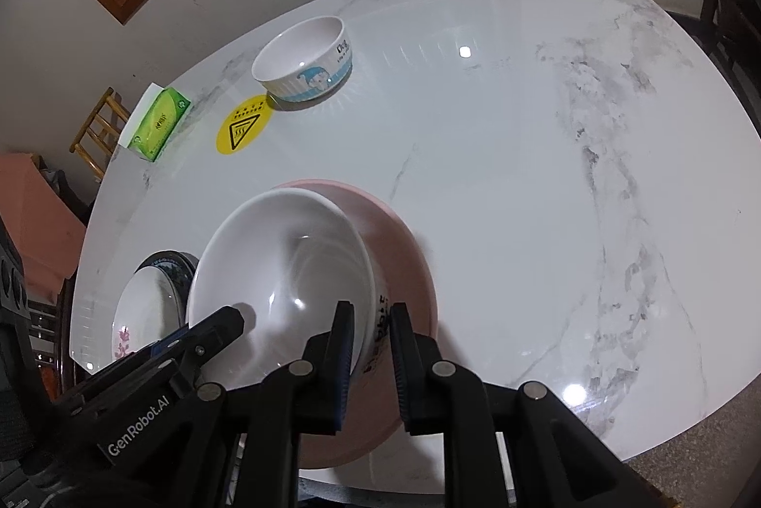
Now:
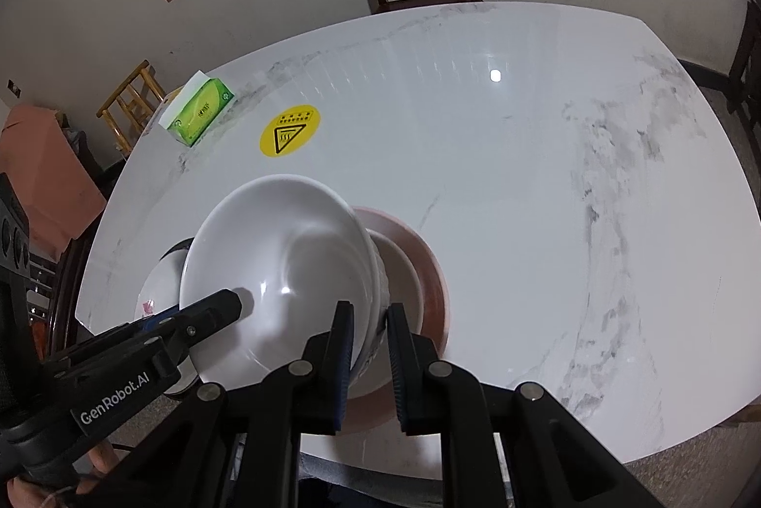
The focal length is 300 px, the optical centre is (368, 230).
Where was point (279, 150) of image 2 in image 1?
[235, 146]
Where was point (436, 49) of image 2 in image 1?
[389, 15]
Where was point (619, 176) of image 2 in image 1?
[612, 112]
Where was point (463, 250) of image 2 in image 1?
[445, 218]
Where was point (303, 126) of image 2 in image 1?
[257, 116]
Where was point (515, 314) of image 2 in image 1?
[519, 285]
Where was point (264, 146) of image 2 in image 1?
[220, 145]
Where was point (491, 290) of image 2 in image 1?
[486, 261]
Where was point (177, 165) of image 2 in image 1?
[142, 183]
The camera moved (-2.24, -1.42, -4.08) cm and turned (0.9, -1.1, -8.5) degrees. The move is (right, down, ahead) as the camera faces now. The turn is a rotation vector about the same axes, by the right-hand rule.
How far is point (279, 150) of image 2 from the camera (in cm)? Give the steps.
Match in image 1: (235, 146)
Lens distortion: too large to triangulate
Depth by eye ≈ 38.3 cm
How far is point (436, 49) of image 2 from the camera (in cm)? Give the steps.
Match in image 1: (389, 15)
Lens distortion: too large to triangulate
Depth by eye ≈ 38.7 cm
